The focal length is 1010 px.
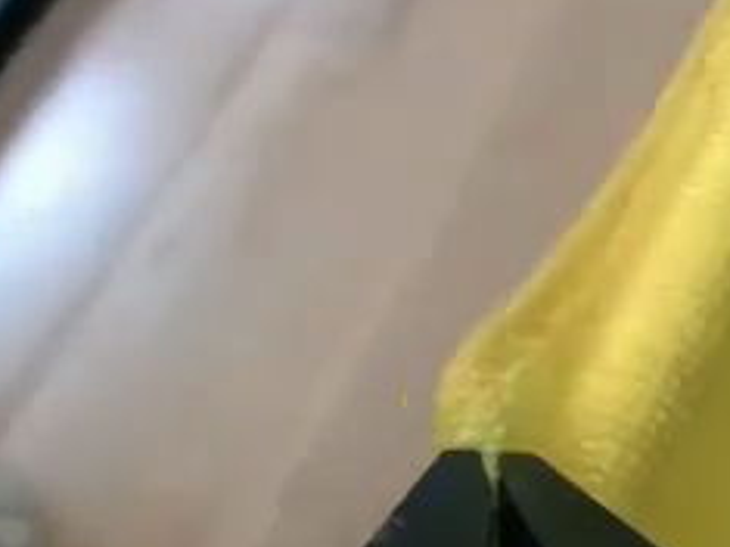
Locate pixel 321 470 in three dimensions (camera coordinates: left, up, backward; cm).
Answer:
(1.1, -5.1, -26.0)

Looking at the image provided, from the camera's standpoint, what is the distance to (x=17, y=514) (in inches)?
10.17

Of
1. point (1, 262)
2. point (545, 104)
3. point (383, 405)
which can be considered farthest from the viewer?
point (1, 262)

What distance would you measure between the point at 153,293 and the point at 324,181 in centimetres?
6.2

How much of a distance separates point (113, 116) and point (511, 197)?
0.15 meters

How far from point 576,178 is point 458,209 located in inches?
1.36

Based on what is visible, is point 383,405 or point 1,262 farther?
point 1,262

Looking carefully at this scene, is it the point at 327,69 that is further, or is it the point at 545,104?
the point at 327,69

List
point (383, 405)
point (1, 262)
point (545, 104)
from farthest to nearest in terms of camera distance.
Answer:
point (1, 262), point (545, 104), point (383, 405)

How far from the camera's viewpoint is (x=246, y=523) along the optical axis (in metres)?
0.26

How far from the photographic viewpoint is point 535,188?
0.29 meters

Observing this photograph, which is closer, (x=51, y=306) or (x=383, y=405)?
(x=383, y=405)

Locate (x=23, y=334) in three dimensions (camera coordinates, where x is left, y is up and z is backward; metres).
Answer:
(0.105, -0.019, -0.314)

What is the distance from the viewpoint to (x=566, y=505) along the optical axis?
0.09 m

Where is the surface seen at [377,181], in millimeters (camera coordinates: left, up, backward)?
(-4, 27, -305)

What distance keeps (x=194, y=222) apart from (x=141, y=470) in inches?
3.20

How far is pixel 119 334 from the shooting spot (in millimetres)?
303

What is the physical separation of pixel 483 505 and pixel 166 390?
212 mm

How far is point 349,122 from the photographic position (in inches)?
12.60

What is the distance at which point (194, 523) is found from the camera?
26.3cm

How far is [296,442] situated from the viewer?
26.6 cm

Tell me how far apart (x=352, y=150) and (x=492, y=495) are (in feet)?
0.76

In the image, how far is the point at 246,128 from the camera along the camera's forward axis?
0.33 meters
